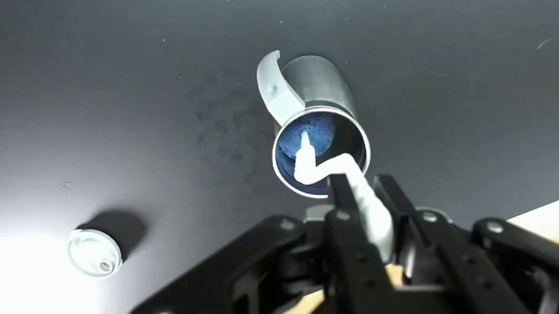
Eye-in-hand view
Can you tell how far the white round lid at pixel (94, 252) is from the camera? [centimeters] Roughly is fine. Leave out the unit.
64

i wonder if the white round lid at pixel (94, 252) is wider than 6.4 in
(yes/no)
no

